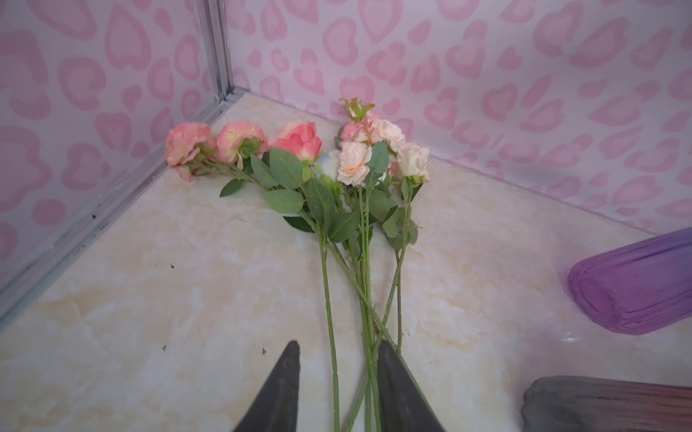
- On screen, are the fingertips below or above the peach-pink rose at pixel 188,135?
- below
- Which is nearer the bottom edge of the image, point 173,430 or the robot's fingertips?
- point 173,430
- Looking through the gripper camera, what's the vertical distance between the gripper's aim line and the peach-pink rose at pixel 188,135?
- up: 3.2 centimeters
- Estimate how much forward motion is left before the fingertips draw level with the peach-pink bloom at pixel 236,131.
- 30.4 centimeters
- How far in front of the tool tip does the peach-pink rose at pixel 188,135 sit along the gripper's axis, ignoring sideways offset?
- 27.5 centimeters
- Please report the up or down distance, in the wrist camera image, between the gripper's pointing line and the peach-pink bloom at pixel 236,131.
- up: 3.3 centimeters
